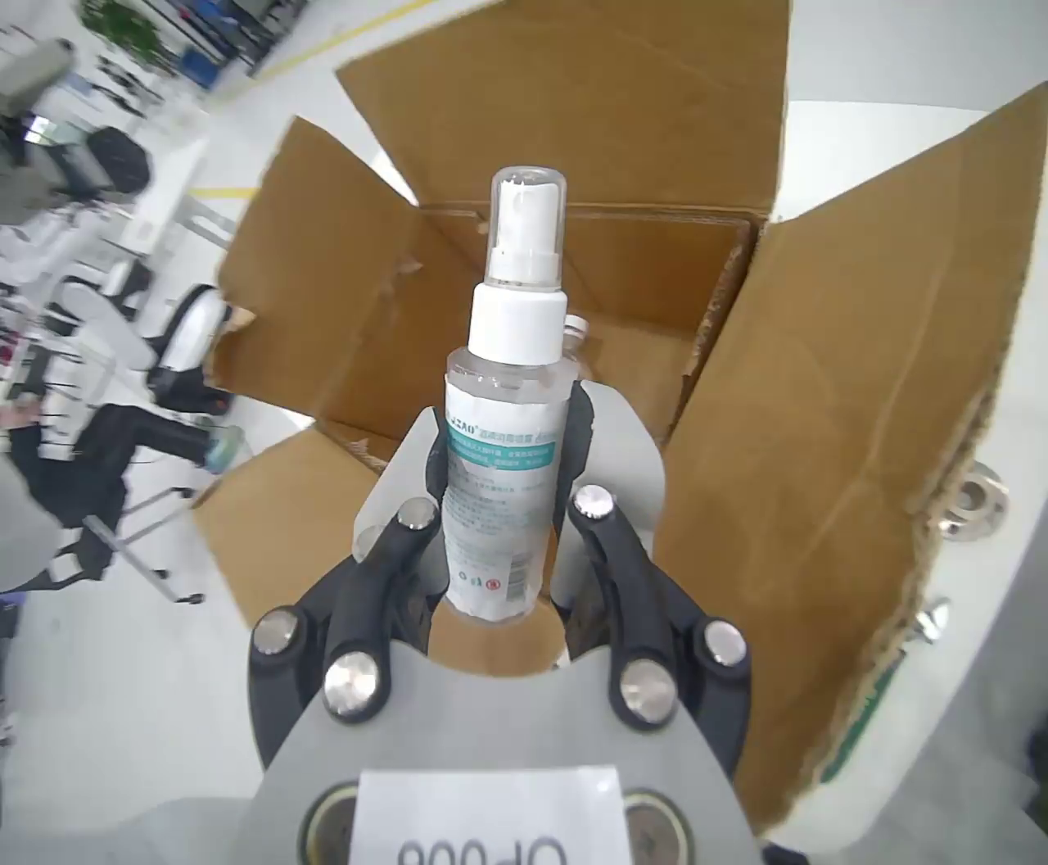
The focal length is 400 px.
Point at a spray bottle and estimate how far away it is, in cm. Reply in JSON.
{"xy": [511, 379], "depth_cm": 10.4}
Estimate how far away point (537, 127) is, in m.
0.230
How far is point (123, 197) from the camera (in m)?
0.295
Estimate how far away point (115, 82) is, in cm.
385.9
